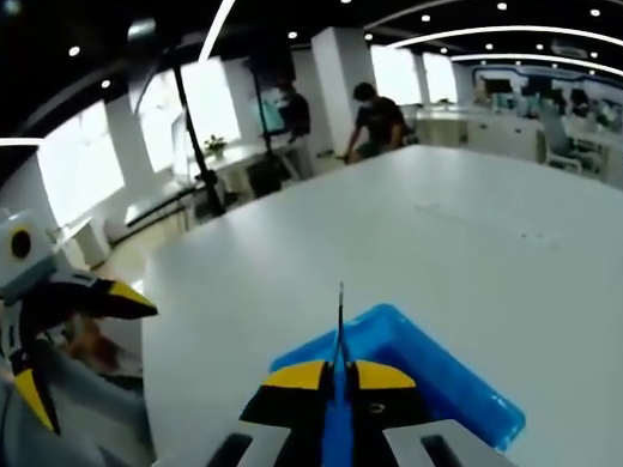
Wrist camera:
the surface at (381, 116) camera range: 7 feet.
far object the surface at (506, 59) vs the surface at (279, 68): The surface at (506, 59).
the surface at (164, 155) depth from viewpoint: 11 feet.
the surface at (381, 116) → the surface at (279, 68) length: 3 feet.
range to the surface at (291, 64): 5 feet.
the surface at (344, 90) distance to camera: 11 feet.
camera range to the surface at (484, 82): 12 feet.
